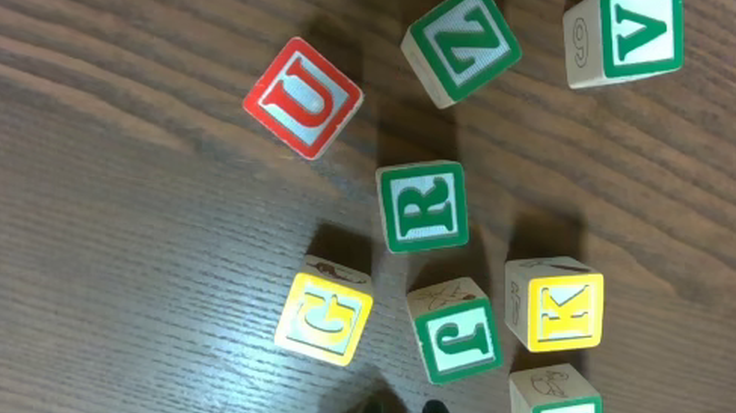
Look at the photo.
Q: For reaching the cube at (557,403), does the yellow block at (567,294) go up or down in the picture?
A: down
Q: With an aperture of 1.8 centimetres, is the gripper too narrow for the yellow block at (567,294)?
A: yes
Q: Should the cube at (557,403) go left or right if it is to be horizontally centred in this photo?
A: left
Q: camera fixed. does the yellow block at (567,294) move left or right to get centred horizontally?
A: left
